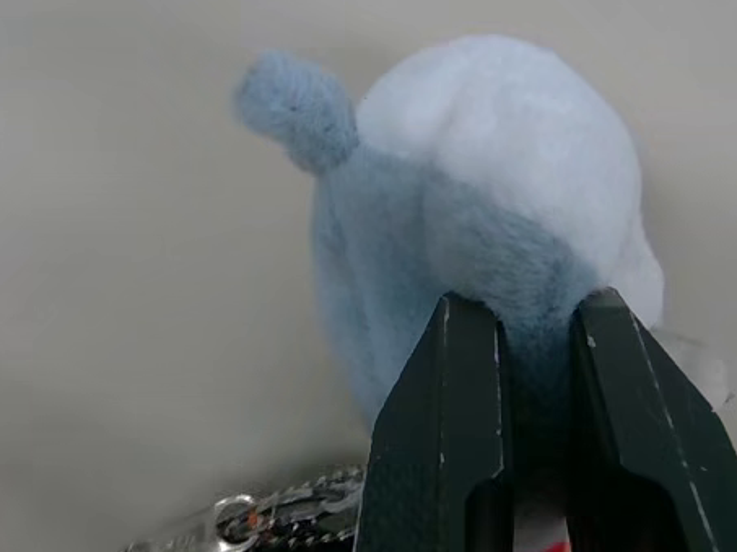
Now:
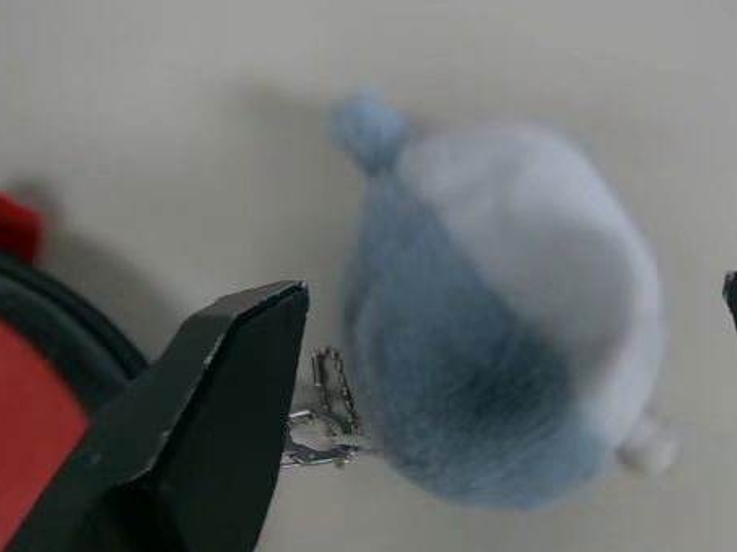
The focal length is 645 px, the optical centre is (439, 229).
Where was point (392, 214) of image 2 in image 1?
moved
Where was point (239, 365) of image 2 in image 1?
on the gripper
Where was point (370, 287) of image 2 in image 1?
moved
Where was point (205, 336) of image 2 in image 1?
on the gripper
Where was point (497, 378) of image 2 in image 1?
moved
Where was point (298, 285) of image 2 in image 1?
on the gripper
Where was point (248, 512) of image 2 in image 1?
on the gripper
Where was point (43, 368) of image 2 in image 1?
out of view
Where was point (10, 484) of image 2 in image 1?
out of view
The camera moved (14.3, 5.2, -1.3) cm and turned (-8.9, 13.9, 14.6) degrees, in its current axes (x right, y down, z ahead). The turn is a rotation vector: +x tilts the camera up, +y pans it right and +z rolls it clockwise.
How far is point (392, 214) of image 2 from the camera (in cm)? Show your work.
Same point in image 1: it moved, so can't triangulate
Estimated depth ≈ 11.9 cm
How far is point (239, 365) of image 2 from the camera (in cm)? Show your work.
Same point in image 1: it moves with the camera, so can't triangulate
Estimated depth ≈ 7.5 cm
